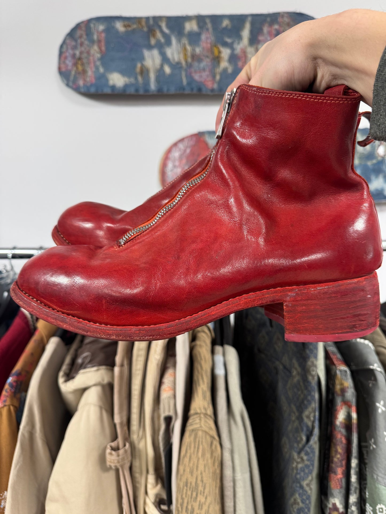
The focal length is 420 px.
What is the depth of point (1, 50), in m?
0.980
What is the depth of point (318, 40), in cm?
30.8
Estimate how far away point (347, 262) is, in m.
0.358
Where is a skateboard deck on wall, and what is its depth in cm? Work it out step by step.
Location: (166, 51)
Edges: (58, 66), (312, 18)
Span in pixels = √((312 - 58)² + (66 - 18)²) = 258 px
True span ≈ 58.8 cm
Distance = focal length × true span / span in pixels = 420 × 58.8 / 258 = 95.7 cm
